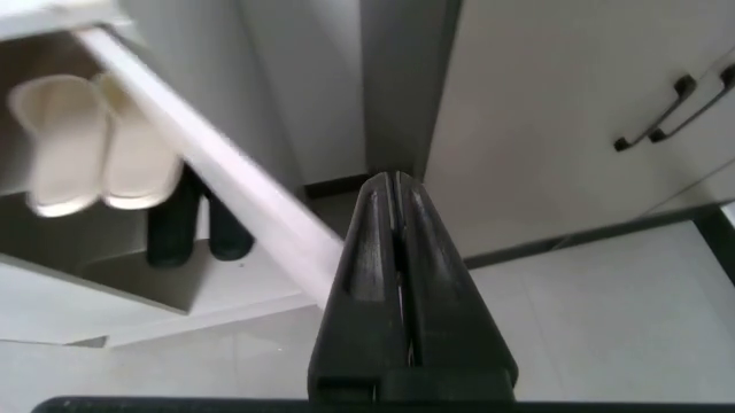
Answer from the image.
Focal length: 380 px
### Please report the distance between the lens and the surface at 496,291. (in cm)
It's about 101 centimeters away.

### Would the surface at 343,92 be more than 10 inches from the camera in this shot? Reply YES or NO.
YES

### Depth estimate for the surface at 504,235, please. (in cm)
It's roughly 78 centimeters from the lens.

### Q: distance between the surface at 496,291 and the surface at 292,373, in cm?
About 57 centimeters.

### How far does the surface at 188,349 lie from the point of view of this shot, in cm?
Its depth is about 97 centimeters.

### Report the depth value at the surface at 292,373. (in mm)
945 millimeters.

